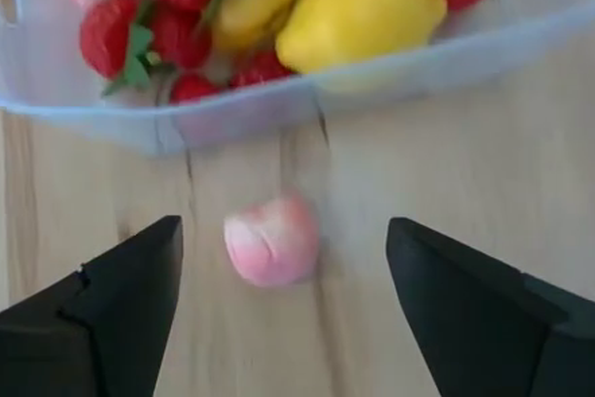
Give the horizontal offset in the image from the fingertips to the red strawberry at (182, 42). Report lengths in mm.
Left: 33 mm

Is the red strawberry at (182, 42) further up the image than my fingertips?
Yes

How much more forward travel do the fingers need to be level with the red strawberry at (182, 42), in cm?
Approx. 5.7 cm

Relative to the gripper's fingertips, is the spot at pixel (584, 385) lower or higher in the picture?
Lower

